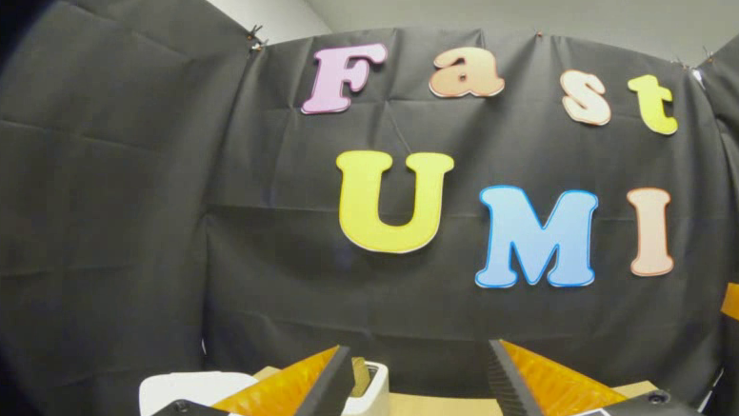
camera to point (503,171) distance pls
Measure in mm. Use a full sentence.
Relative to the camera, point (503,171) sits at a depth of 825 mm.

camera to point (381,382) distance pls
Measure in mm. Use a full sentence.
Relative to the camera, point (381,382) sits at a depth of 543 mm.

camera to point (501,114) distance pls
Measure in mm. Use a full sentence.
Relative to the camera, point (501,114) sits at a depth of 858 mm.

